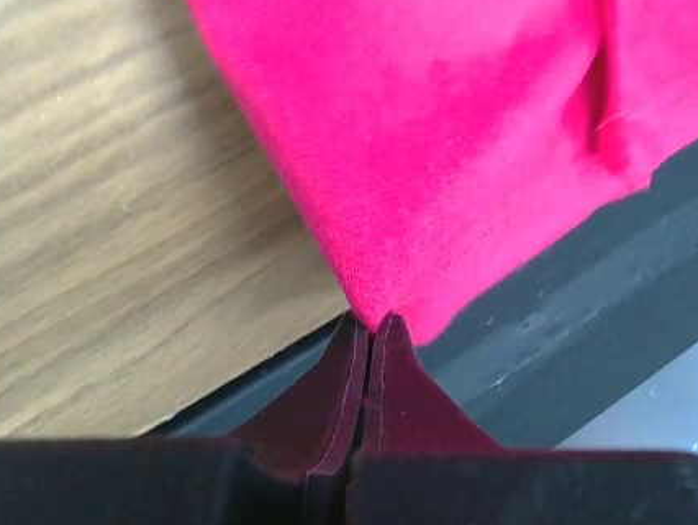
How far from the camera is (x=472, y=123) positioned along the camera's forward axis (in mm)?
163

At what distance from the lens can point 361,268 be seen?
15.2cm

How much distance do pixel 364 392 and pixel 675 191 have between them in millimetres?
185

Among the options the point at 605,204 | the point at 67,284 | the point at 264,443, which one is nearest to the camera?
the point at 264,443

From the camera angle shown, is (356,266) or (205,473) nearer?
(205,473)

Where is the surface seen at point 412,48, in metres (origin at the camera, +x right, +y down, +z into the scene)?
(0.015, -0.052, 0.153)

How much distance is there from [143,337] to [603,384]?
0.638ft

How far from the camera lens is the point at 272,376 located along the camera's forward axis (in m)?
0.194

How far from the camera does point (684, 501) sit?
0.031m

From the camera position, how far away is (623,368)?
10.66 inches

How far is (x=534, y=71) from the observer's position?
16.7cm

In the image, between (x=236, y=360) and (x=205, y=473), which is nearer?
(x=205, y=473)

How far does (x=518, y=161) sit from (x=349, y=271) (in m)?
0.060

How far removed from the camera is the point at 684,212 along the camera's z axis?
23.8cm

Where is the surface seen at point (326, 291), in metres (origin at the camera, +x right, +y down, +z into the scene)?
(-0.006, 0.008, 0.187)

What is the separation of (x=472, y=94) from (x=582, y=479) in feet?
0.469

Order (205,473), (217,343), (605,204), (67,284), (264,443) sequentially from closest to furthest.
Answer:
(205,473)
(264,443)
(67,284)
(217,343)
(605,204)

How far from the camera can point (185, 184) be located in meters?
0.154

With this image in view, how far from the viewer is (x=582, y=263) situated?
8.96 inches

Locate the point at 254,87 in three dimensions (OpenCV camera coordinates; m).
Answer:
(-0.020, -0.038, 0.140)

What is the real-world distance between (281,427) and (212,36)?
0.281ft

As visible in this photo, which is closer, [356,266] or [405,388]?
[405,388]
